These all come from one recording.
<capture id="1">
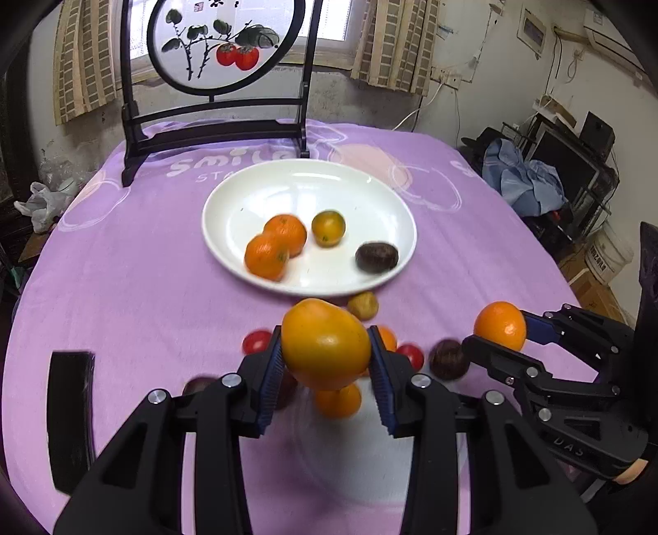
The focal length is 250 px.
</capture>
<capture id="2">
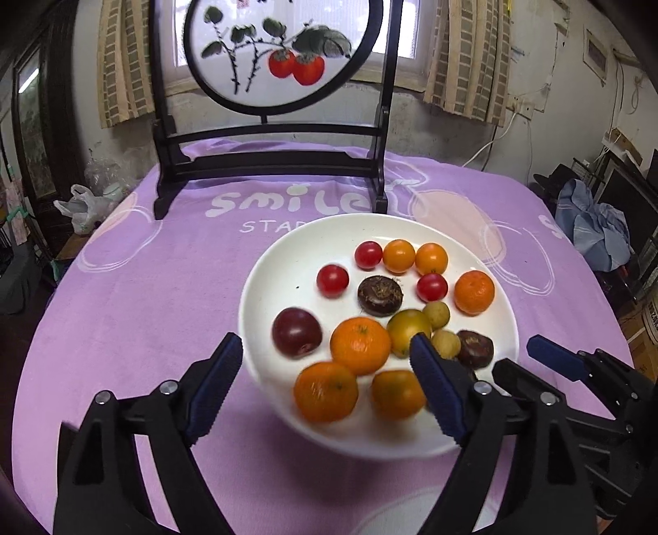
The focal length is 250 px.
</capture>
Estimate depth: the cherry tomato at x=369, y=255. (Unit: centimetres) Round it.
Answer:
25 cm
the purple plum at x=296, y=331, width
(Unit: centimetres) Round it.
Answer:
4 cm
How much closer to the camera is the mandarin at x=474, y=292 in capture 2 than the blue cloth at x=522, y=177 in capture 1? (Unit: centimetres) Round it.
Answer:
61 cm
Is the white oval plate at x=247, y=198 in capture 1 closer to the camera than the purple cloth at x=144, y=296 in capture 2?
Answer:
no
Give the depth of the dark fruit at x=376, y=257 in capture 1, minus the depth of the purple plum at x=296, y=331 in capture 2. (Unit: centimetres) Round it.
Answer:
7 cm
